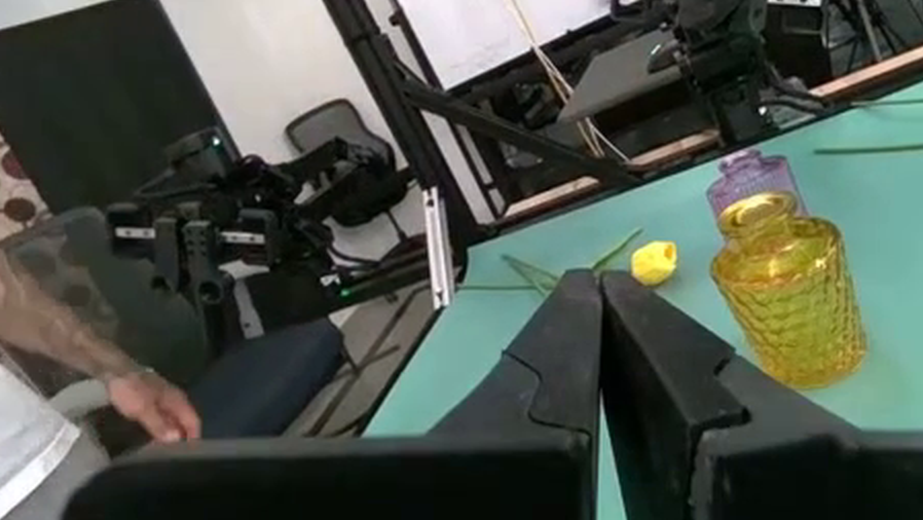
More than 5cm wide: is that true of the yellow vase at (x=782, y=276)? Yes or no?
Answer: yes
How long does the yellow vase at (x=782, y=276) measure from end to end?
Answer: Around 11.0cm long.
Which one is more in the foreground, the yellow vase at (x=782, y=276) or the purple vase at (x=753, y=173)?
Answer: It looks like the yellow vase is nearer.
